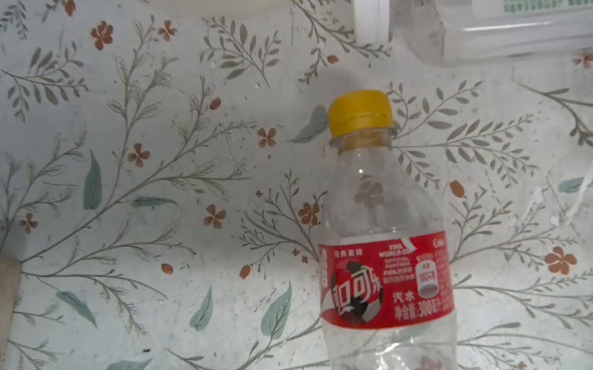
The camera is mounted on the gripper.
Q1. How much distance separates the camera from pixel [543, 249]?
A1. About 16.6cm.

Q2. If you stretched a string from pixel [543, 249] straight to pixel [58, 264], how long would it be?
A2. About 28.8cm.

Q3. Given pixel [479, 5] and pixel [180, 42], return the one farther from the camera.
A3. Pixel [180, 42].

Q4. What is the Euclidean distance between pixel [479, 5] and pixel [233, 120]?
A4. About 14.0cm.

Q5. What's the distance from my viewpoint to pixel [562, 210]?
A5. About 16.6cm.

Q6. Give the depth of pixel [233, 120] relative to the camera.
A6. About 20.9cm.

